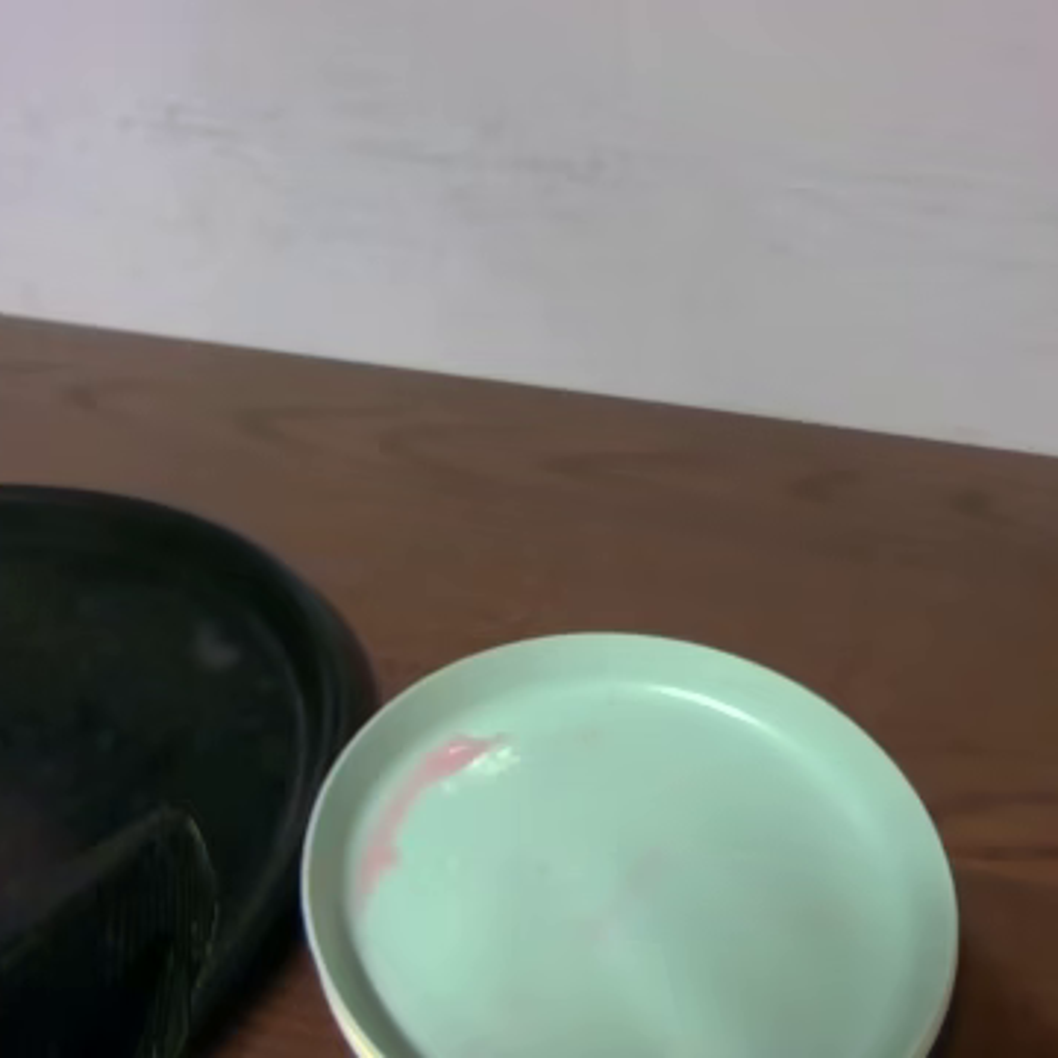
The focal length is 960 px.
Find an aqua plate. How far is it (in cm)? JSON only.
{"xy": [624, 865], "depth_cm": 29.5}
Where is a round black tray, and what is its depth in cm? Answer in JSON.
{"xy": [30, 662], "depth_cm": 36.0}
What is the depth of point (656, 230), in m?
0.572
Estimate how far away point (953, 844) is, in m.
0.323
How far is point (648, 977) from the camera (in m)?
0.263
